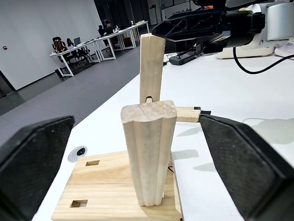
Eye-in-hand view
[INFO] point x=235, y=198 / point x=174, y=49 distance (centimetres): 21.3
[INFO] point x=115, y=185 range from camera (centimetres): 27.7
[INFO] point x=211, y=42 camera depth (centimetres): 20.2
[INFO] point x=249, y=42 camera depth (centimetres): 22.9
